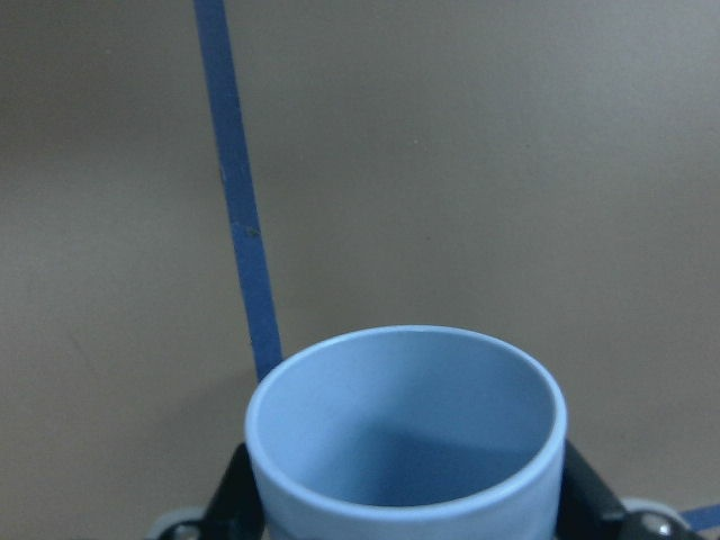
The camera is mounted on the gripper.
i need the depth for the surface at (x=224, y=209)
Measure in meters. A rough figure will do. 0.19
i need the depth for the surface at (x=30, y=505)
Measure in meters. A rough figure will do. 0.19
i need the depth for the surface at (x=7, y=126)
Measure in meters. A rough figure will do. 0.18
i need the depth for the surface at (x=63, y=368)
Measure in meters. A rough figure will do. 0.19
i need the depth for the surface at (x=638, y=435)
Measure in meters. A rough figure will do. 0.22
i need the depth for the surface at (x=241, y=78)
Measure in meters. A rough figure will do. 0.19
